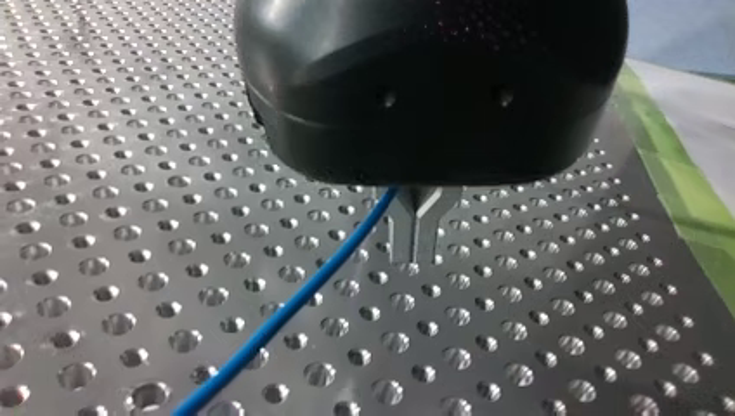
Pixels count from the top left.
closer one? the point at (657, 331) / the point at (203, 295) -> The point at (203, 295).
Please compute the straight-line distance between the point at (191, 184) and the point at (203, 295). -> Approx. 67mm.
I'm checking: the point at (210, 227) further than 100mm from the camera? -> Yes.
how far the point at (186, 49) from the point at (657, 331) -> Approx. 322mm.
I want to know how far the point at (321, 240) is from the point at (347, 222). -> Approx. 18mm.
